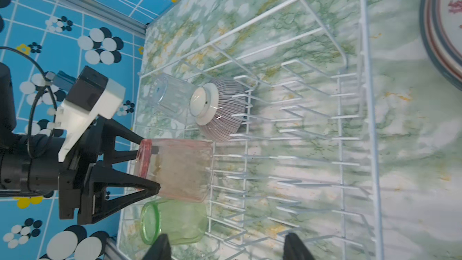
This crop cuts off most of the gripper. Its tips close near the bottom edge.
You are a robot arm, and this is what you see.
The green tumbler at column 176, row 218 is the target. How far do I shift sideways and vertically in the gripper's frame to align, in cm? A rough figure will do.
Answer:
It's 8 cm to the left and 22 cm down in the gripper's frame.
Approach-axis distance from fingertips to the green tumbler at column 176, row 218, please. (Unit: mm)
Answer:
About 203 mm.
